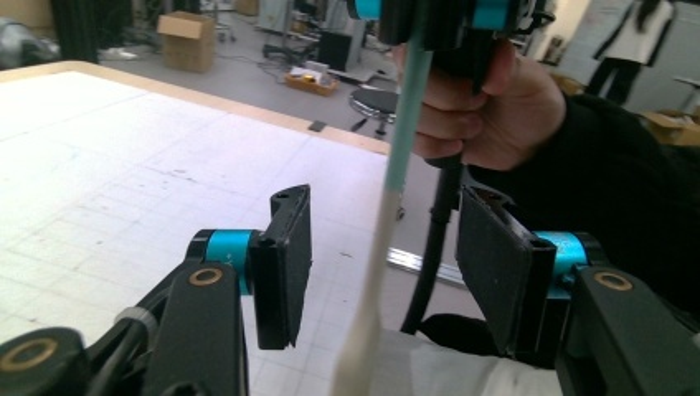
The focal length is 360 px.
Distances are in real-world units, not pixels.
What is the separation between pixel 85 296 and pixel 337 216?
8.16 inches

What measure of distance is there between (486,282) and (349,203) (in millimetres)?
298

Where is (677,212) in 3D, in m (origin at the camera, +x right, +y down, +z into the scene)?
(0.216, 0.009, 0.234)

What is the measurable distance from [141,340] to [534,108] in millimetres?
214

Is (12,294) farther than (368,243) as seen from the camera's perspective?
No

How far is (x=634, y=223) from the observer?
0.23 meters

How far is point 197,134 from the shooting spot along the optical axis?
0.44 m

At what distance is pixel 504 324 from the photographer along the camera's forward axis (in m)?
0.08

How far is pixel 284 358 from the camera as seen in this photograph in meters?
0.21

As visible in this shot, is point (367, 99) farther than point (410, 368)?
Yes

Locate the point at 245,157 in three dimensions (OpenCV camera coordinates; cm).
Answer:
(-12.3, -4.7, 42.0)

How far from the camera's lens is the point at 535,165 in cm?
23.3

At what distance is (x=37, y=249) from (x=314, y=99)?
8.576 feet

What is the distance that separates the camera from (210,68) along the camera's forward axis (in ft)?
9.41

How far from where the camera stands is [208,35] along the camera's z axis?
2.77 metres

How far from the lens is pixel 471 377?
23.6 cm

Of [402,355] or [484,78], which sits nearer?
[484,78]
